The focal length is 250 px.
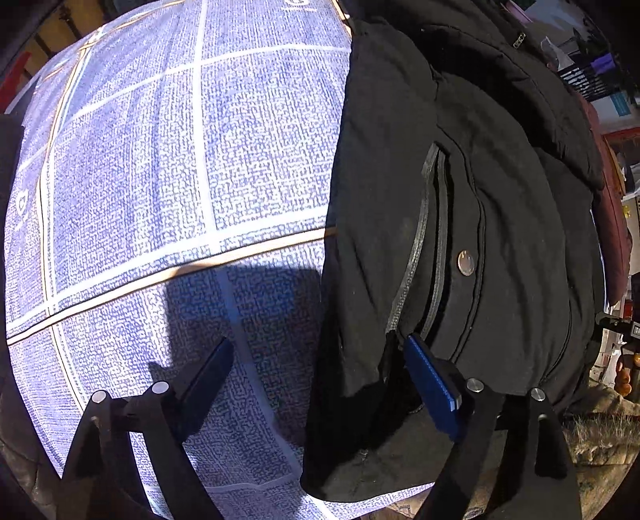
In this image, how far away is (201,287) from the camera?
164 millimetres

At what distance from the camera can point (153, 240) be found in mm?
154

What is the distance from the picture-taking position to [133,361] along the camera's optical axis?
0.478 ft

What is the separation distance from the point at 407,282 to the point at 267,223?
108 mm

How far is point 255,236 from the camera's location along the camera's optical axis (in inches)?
6.85

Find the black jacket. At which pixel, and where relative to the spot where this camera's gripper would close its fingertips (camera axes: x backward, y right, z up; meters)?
(471,225), offset (-0.032, 0.120, 0.068)

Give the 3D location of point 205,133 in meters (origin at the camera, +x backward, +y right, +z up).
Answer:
(-0.168, -0.096, 0.114)

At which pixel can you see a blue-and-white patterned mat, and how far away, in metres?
(168, 167), 0.158 metres

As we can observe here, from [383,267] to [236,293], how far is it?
0.341ft

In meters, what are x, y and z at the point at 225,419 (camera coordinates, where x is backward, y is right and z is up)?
(-0.158, -0.075, -0.122)

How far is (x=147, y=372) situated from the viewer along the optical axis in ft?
0.483

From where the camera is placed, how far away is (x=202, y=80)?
6.50 inches

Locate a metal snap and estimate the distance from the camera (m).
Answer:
(466, 263), 0.157 m

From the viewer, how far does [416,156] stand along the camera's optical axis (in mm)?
167

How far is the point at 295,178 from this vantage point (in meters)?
0.185

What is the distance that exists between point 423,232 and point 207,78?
0.798 ft

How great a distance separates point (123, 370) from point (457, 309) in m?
0.270
